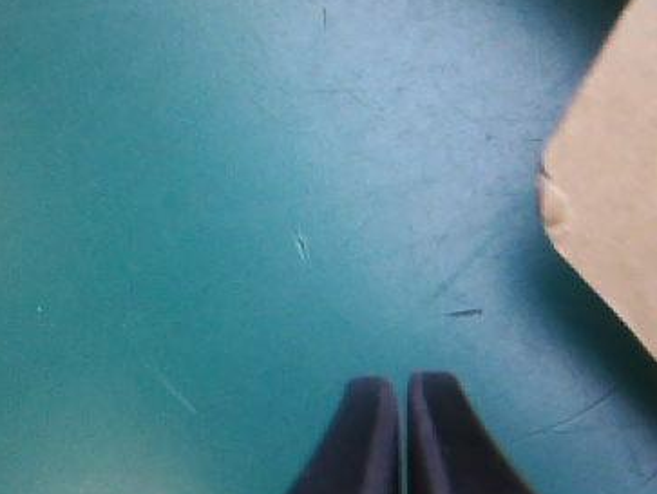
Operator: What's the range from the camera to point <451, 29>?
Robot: About 0.265 m.
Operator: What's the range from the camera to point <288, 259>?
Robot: About 0.263 m.
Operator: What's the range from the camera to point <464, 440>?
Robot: About 0.096 m.
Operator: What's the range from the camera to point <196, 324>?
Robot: About 0.264 m.
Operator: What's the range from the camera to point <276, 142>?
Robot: About 0.268 m.
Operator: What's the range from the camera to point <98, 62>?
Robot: About 0.280 m.
